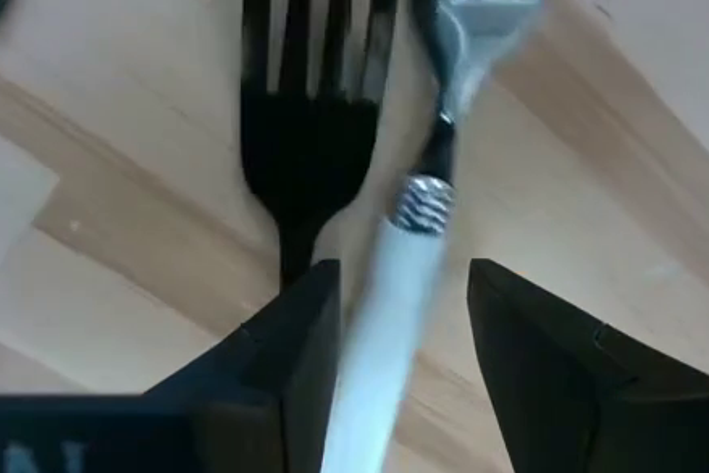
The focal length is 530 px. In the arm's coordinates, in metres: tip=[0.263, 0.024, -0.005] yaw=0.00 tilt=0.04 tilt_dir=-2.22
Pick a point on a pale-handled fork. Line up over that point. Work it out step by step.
Pale-handled fork: pixel (402, 281)
Where the gripper would land: (419, 286)
Offset right in the picture: about -0.003 m
Offset up in the picture: about 0.001 m
Picture right, in the arm's axes = (cos(yaw), sin(yaw)) = (cos(0.00), sin(0.00)) = (1.000, 0.000)
Picture up, in the arm's axes = (-sin(yaw), cos(yaw)) = (0.000, 1.000)
Move = offset right * picture right + offset up * picture up = -0.003 * (1.000, 0.000) + 0.001 * (0.000, 1.000) = (-0.003, 0.001) m
Target = tip + move = (0.263, 0.024) + (-0.003, 0.001) = (0.260, 0.025) m
Distance to move = sqrt((-0.003)^2 + 0.001^2) = 0.003 m
Lined up to begin with (within 0.02 m)? 0.003 < 0.02, so yes
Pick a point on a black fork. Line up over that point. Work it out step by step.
Black fork: pixel (306, 152)
Where the gripper would land: (419, 286)
Offset right in the picture: about -0.022 m
Offset up in the picture: about 0.028 m
Picture right, in the arm's axes = (cos(yaw), sin(yaw)) = (cos(0.00), sin(0.00)) = (1.000, 0.000)
Picture up, in the arm's axes = (-sin(yaw), cos(yaw)) = (0.000, 1.000)
Move = offset right * picture right + offset up * picture up = -0.022 * (1.000, 0.000) + 0.028 * (0.000, 1.000) = (-0.022, 0.028) m
Target = tip + move = (0.263, 0.024) + (-0.022, 0.028) = (0.241, 0.052) m
Distance to move = sqrt((-0.022)^2 + 0.028^2) = 0.036 m
Lined up to begin with (within 0.02 m)? 0.036 >= 0.02, so no
